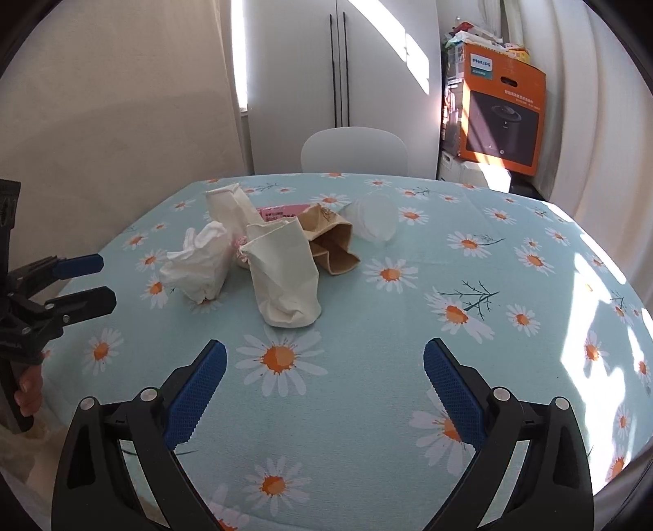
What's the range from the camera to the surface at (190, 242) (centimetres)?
Approximately 20.7 cm.
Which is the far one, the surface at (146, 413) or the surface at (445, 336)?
The surface at (445, 336) sits farther back.
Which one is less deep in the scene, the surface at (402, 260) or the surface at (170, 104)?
I'd say the surface at (402, 260).
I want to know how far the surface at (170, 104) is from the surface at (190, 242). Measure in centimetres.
About 51.1 cm.
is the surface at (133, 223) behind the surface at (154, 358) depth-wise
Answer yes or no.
Yes.
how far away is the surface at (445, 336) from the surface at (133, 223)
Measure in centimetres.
It's about 55.6 cm.
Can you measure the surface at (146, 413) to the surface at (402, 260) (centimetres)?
Best guess: 25.3 cm.
